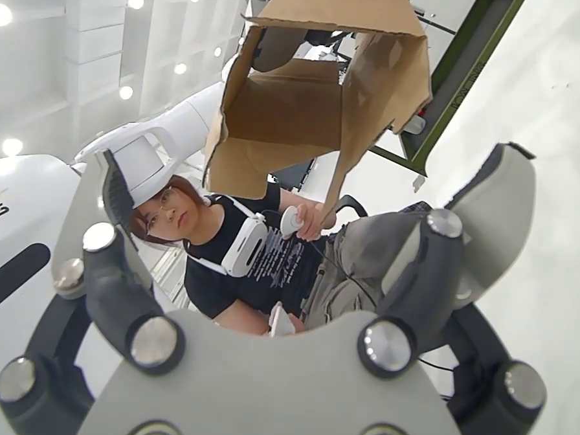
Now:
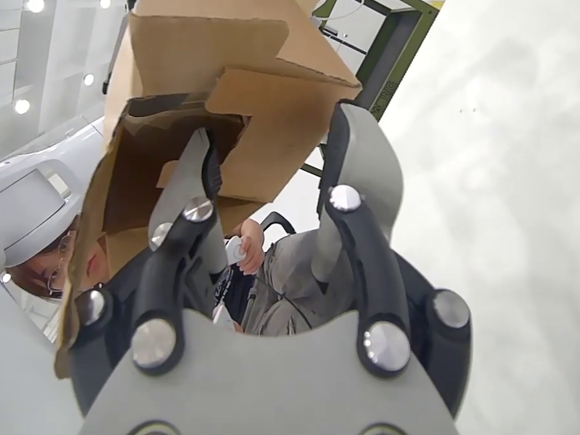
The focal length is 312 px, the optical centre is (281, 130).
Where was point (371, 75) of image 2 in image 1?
[461, 56]
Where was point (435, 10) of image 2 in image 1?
out of view
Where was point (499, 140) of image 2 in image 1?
out of view
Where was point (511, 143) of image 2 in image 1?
out of view
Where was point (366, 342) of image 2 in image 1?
on the gripper
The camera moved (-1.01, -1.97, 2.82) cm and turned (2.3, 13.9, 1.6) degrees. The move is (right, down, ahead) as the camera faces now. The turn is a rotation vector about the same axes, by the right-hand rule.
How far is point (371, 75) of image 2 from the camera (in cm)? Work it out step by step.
Same point in image 1: (461, 56)
Lens distortion: too large to triangulate
Estimated depth ≈ 126.5 cm
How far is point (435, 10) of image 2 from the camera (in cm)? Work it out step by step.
Same point in image 1: out of view, so can't triangulate
Estimated depth ≈ 93.6 cm
